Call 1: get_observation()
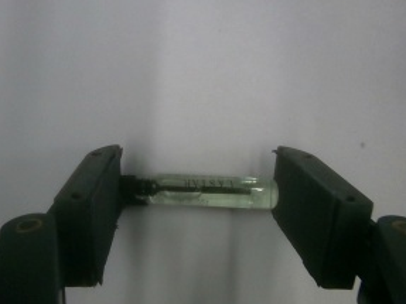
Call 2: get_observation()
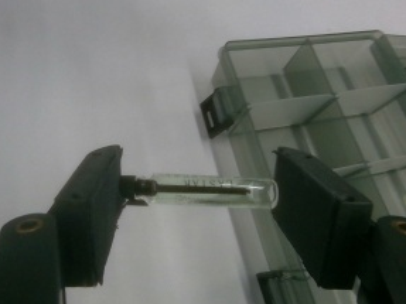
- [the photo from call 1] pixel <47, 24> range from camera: 11.0 cm.
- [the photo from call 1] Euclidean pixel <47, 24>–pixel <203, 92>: 6.4 cm.
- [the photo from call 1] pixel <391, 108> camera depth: 11.8 cm.
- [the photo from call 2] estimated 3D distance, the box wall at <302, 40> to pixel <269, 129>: 6.6 cm.
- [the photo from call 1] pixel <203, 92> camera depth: 11.3 cm.
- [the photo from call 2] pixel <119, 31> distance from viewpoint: 23.8 cm.
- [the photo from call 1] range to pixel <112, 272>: 10.5 cm.
